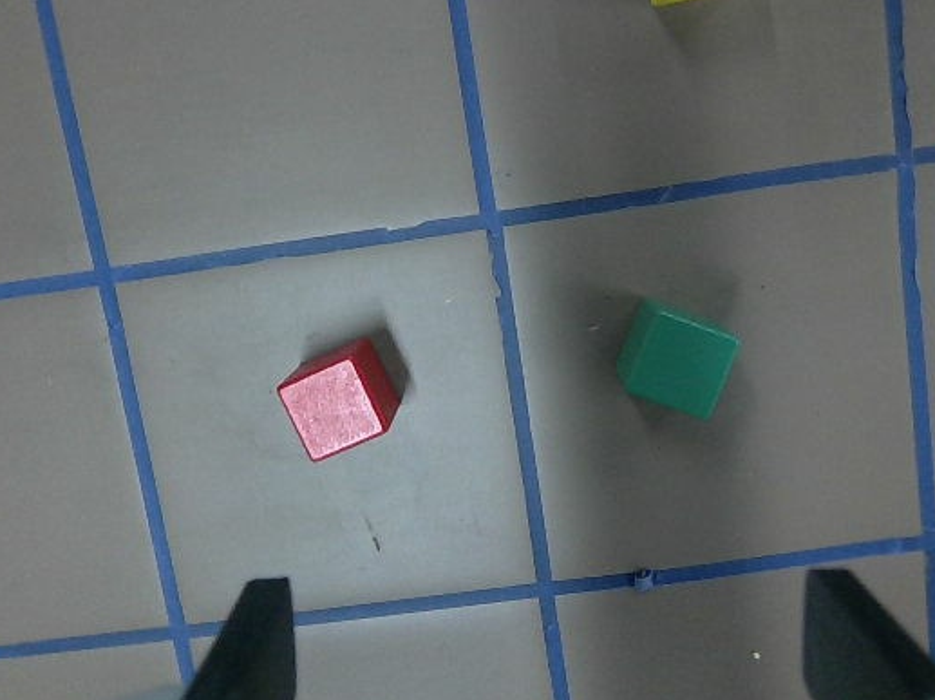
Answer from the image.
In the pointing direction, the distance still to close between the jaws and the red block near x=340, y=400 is 30.5 cm.
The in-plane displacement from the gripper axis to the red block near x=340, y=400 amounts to 9.1 cm to the left and 3.9 cm down.
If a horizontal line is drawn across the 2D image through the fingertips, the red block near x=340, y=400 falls above it.
